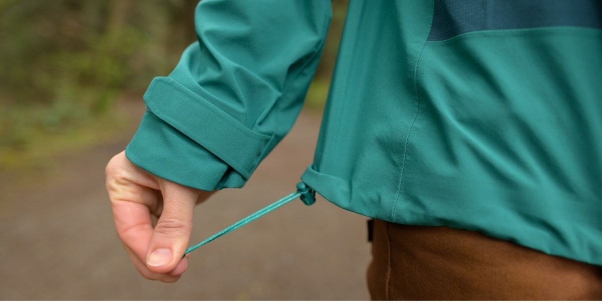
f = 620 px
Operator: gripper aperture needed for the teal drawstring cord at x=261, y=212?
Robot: 0.4 cm
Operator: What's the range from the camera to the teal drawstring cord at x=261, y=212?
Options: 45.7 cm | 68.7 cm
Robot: 45.7 cm
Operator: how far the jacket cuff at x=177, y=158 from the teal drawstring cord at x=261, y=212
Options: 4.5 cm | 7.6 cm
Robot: 7.6 cm
